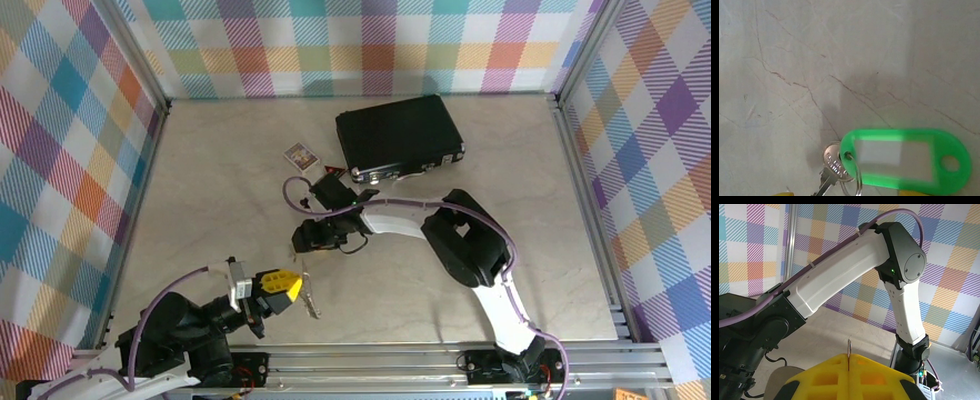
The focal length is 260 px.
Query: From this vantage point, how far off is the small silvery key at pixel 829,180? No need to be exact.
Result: 11 centimetres
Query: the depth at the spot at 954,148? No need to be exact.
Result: 8 centimetres
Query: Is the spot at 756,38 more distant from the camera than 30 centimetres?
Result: no
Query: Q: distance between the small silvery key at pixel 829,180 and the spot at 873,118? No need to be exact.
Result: 4 centimetres
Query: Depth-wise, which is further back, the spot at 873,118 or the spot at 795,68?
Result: the spot at 795,68
